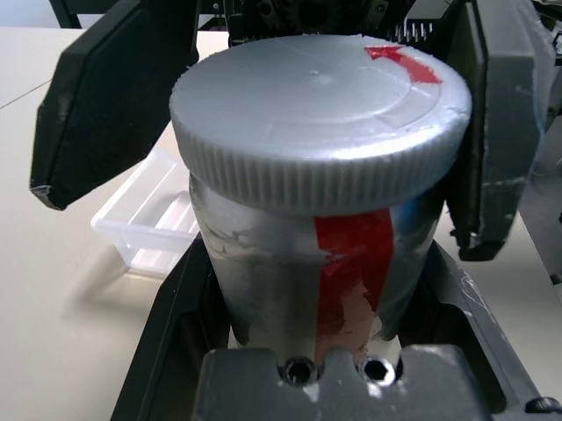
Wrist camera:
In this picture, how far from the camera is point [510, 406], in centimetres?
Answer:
6.4
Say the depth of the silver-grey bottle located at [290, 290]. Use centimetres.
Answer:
7.3
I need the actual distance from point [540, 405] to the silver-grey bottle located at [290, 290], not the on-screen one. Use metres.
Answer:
0.050
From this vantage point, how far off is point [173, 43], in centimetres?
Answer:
9.3
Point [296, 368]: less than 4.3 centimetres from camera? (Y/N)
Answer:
N.
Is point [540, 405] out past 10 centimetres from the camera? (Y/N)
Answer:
N.
